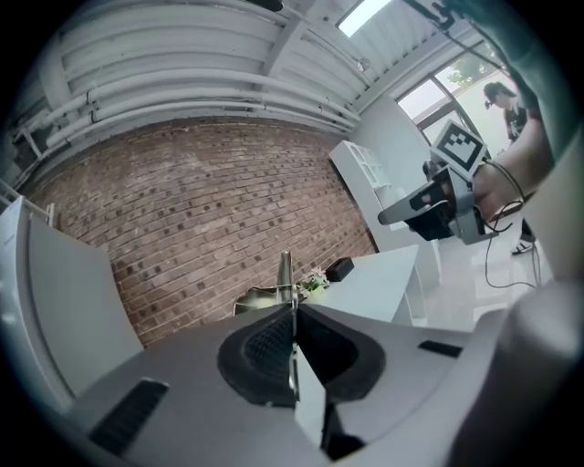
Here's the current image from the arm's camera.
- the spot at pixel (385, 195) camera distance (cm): 177.3
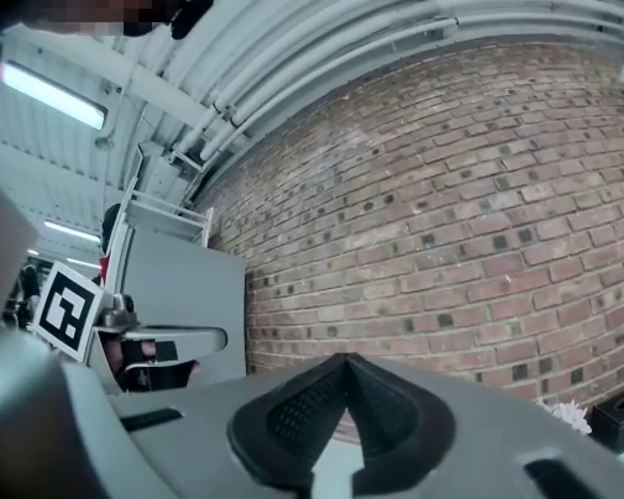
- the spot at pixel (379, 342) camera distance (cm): 49.1
